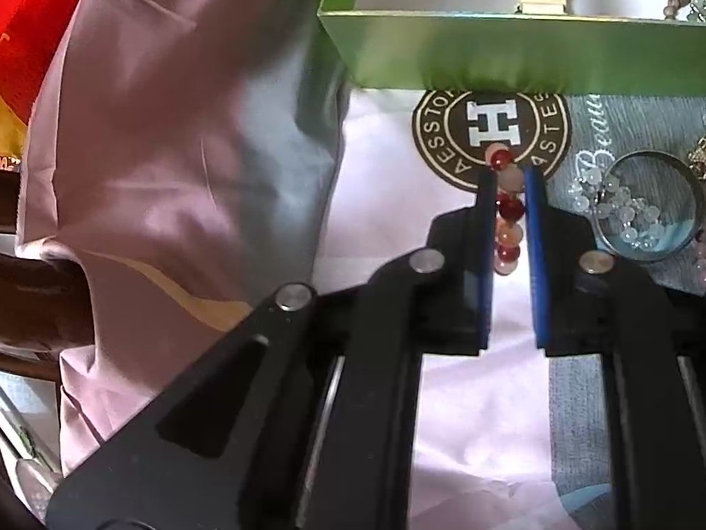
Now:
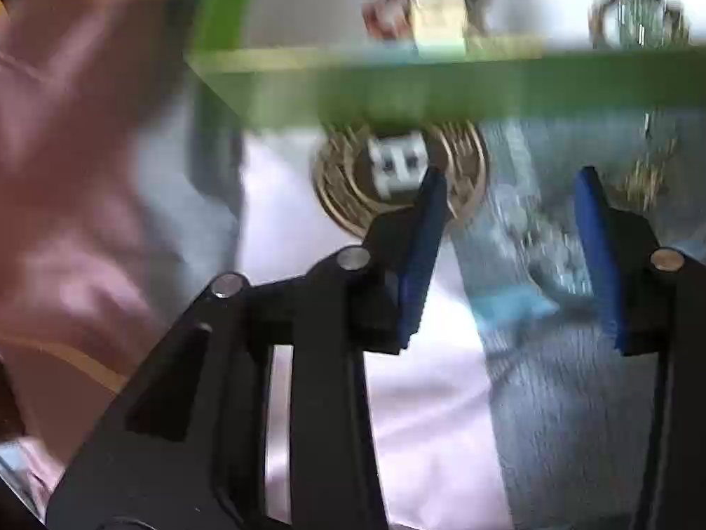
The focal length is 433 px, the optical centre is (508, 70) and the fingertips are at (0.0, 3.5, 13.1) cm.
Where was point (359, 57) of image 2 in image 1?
[463, 25]
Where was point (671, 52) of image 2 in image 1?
out of view
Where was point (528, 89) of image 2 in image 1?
[609, 66]
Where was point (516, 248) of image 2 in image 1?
[590, 203]
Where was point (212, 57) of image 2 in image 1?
[329, 14]
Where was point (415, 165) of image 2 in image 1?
[506, 125]
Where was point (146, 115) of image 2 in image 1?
[257, 61]
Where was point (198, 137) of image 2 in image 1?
[307, 84]
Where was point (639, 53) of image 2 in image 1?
[705, 44]
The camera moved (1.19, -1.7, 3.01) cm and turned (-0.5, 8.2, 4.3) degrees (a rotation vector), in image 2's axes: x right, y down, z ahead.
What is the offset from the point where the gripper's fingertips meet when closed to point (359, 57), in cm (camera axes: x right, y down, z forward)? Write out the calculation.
Same point in image 1: (463, 25)
Lens distortion: too large to triangulate
Estimated depth ≈ 14.5 cm
Right of the camera ≈ -5.2 cm
Down from the camera ≈ -0.5 cm
Offset = (right, down, depth) - fingertips = (-5.2, -0.5, 14.5) - (0.0, 3.5, 13.1) = (-5.2, -4.0, 1.4) cm
Between the fingers? no
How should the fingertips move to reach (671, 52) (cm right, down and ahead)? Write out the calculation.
Same point in image 1: out of view, so can't triangulate
Estimated depth ≈ 16.8 cm
Right of the camera ≈ 6.7 cm
Down from the camera ≈ -0.7 cm
Offset = (right, down, depth) - fingertips = (6.7, -0.7, 16.8) - (0.0, 3.5, 13.1) = (6.7, -4.2, 3.7) cm
Between the fingers? no
